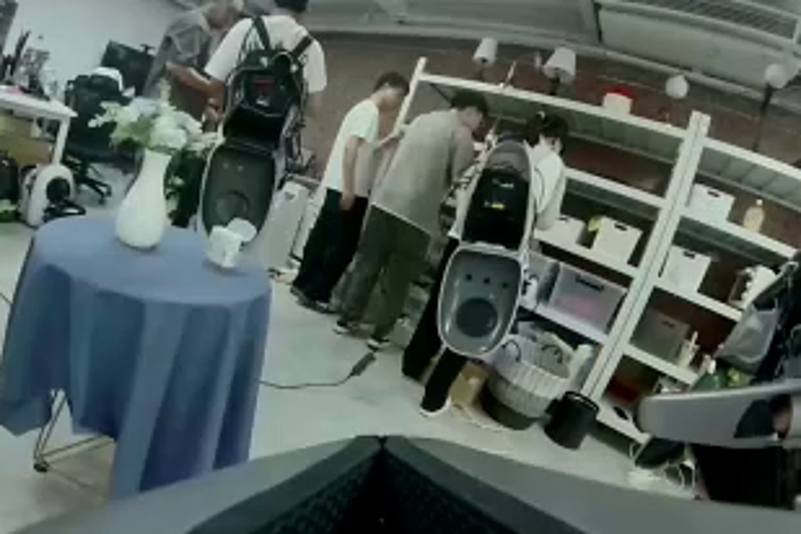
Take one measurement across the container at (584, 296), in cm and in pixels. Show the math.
Physical size: about 39.5 cm
Opposite edges: (553, 285), (616, 310)
Size in the image = sqrt((616 - 553)^2 + (310 - 285)^2) = 68 px
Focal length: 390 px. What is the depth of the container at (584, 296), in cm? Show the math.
Distance from the camera = focal length * physical size / size in the image = 390 * 39.5 / 68 = 226.5 cm
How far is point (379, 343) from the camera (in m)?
2.407
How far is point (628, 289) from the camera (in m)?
2.010
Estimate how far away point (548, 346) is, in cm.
206.8
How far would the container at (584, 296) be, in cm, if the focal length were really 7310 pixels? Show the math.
Distance from the camera = focal length * physical size / size in the image = 7310 * 39.5 / 68 = 4246.2 cm
